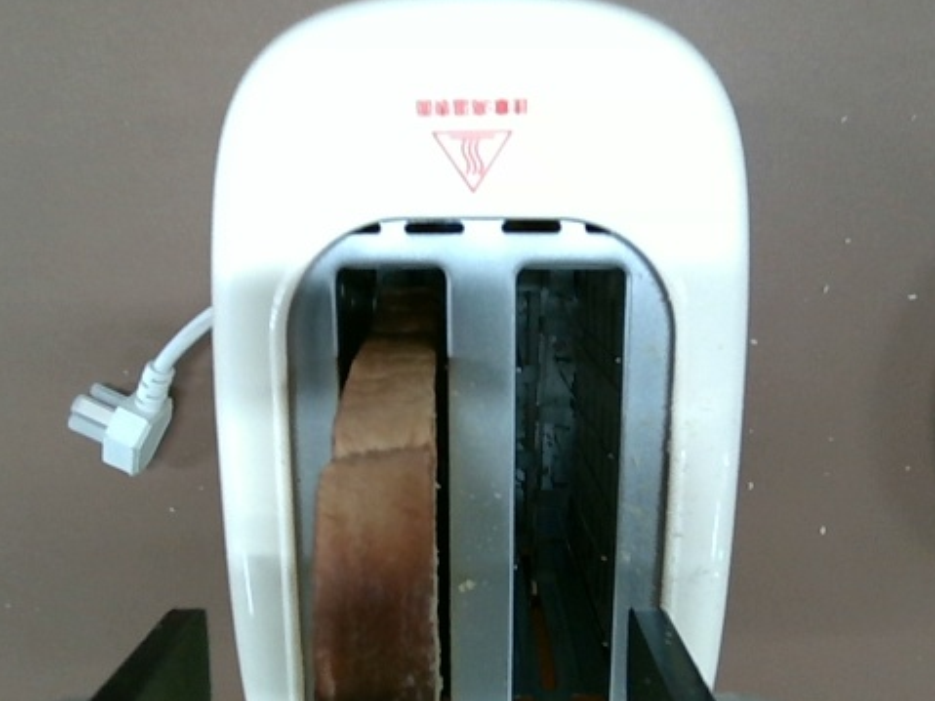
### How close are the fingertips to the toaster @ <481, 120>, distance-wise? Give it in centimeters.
11.1

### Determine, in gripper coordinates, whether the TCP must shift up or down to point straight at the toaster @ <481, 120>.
up

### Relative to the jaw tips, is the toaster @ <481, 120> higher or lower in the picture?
higher

